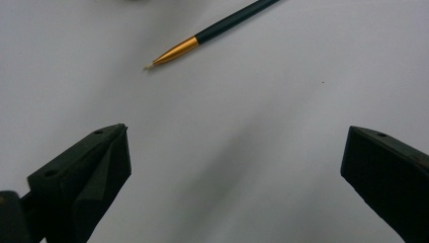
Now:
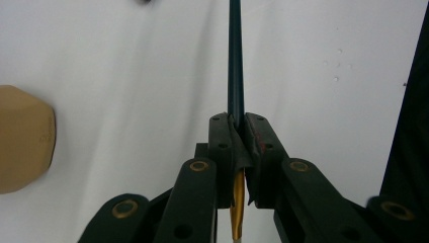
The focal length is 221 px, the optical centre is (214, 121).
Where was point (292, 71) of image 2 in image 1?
out of view
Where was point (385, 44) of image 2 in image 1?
out of view
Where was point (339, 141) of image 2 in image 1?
out of view
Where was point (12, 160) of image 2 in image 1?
out of view
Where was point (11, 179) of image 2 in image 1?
out of view
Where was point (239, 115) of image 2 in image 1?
moved
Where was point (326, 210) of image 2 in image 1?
on the gripper
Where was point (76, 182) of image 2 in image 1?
[180, 22]
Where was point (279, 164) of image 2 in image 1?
on the gripper
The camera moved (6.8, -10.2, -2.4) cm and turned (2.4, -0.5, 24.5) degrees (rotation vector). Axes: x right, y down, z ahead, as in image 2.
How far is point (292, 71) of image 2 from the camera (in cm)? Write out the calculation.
In image 1: out of view, so can't triangulate
Depth by eye ≈ 17.9 cm
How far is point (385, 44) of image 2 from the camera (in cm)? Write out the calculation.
In image 1: out of view, so can't triangulate
Depth by eye ≈ 17.5 cm
